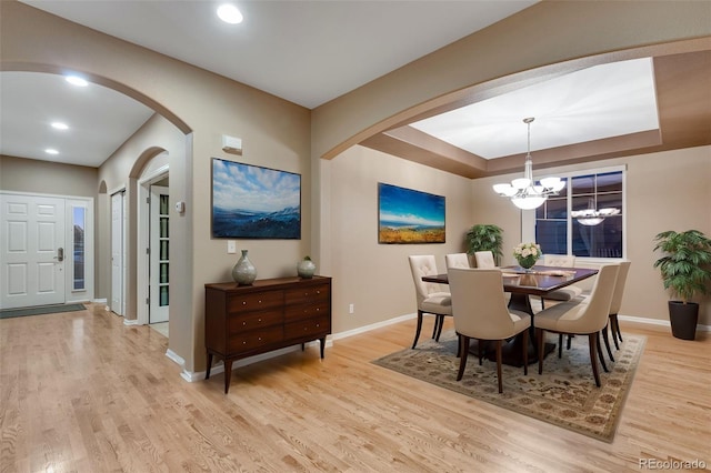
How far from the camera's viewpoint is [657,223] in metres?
4.92

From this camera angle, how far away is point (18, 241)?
6.03m

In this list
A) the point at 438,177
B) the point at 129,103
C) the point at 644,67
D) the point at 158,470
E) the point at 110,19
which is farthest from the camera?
the point at 438,177

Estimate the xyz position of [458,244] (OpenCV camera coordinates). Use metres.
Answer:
(1.96, 0.16, 6.52)

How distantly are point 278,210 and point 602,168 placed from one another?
16.9 feet

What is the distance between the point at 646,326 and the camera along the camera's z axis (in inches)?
187

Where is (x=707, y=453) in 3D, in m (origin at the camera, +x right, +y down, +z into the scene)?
(1.98, 1.22, 1.92)

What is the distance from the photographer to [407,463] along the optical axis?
6.08ft

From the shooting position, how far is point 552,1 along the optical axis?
2.14m

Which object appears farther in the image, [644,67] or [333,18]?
[644,67]

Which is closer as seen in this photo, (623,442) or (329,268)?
(623,442)

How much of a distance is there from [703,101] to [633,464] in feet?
10.6

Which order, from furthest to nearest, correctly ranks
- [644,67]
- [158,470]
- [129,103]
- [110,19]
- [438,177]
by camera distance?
1. [438,177]
2. [129,103]
3. [644,67]
4. [110,19]
5. [158,470]

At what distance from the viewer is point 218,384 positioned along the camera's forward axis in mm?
2896

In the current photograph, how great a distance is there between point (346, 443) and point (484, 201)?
18.8 feet

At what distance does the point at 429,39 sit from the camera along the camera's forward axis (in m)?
2.60

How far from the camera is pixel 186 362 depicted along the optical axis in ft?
10.2

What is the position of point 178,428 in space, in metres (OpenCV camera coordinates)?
(-1.15, 1.24, 2.21)

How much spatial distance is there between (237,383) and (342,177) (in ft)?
8.58

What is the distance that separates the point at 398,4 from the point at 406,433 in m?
2.74

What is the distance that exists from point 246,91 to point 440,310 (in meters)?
3.00

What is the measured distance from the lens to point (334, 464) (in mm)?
1854
